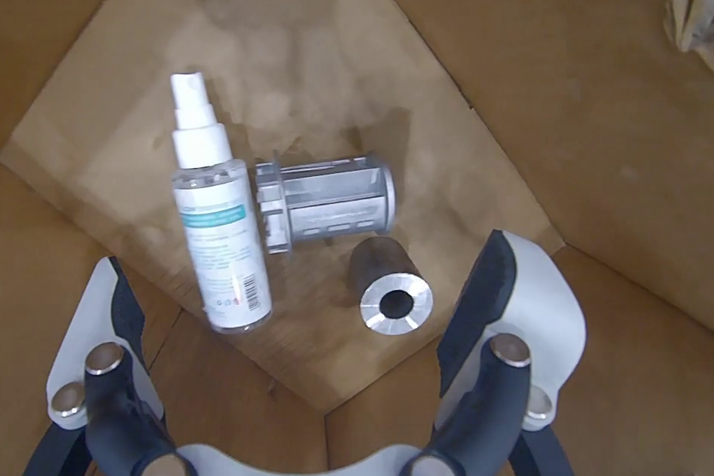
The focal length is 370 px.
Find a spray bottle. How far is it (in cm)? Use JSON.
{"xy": [211, 183], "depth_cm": 17.7}
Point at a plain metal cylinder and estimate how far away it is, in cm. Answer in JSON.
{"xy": [388, 285], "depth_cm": 18.2}
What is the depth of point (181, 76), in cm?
17.2
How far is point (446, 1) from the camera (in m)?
0.139
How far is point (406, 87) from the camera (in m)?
0.200
